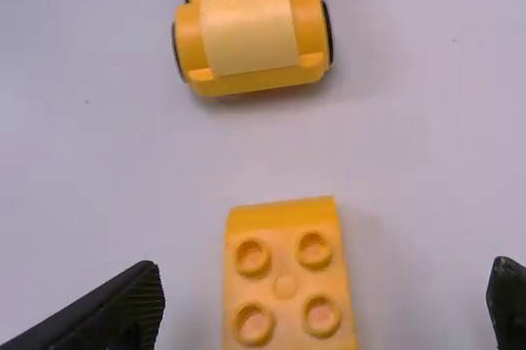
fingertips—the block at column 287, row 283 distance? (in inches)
0.4in.
